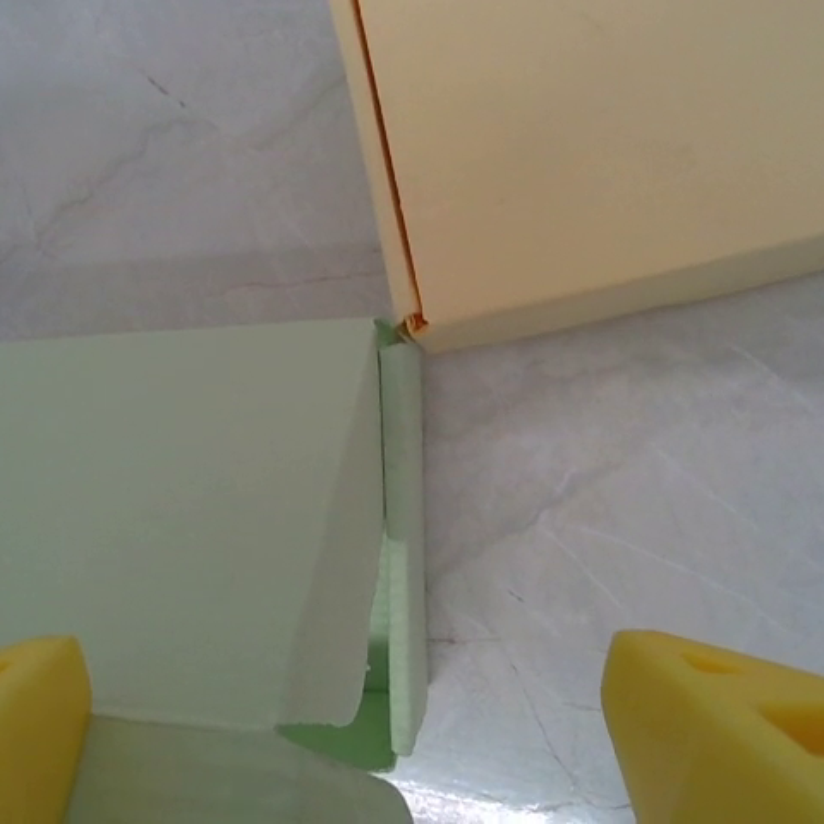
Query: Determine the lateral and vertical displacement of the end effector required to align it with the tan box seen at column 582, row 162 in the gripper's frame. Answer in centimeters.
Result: In gripper coordinates, pointing the fingers straight at the tan box seen at column 582, row 162 calls for a shift of 5.4 cm right and 5.7 cm up.
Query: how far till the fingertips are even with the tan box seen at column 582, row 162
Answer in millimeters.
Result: 92 mm or so.
